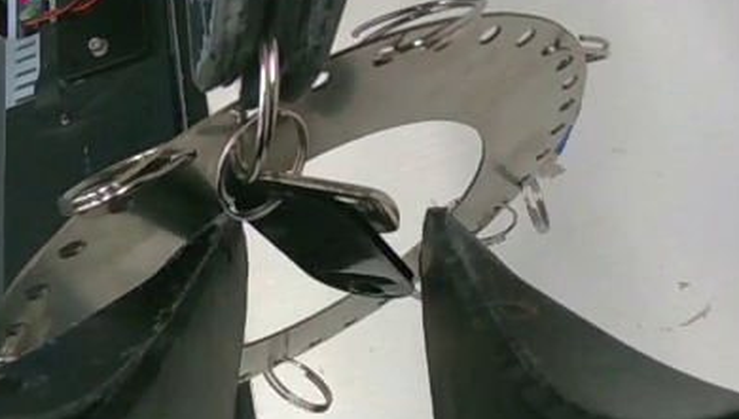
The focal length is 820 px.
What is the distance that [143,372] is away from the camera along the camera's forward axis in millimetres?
80

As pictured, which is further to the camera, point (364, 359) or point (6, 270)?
point (6, 270)

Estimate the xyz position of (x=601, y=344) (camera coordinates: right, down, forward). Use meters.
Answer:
(0.024, 0.014, 0.089)

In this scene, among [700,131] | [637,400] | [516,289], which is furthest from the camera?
[700,131]

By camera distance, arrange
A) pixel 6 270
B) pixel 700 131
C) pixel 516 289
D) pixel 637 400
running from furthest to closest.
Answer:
pixel 6 270, pixel 700 131, pixel 516 289, pixel 637 400

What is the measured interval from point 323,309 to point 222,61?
1.160ft

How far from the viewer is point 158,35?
0.554 meters

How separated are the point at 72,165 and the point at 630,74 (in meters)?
0.355

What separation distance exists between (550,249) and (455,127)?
0.090 metres

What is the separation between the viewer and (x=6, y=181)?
54.7cm

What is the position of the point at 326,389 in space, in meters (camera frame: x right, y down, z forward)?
(-0.023, 0.095, 0.447)

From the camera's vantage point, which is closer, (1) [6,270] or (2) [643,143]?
(2) [643,143]

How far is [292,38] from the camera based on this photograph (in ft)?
0.331

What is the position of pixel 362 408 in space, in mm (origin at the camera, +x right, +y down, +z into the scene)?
(-4, 103, 440)

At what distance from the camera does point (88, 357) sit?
8.4 cm

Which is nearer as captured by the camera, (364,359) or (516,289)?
(516,289)

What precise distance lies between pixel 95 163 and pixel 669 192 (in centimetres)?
35.2

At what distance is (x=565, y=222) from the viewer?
44.3 cm

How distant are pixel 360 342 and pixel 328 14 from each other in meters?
0.364

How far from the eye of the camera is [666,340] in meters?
0.413

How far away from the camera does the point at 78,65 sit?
22.02 inches

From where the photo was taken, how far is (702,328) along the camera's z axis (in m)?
0.410

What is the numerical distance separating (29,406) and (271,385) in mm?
387
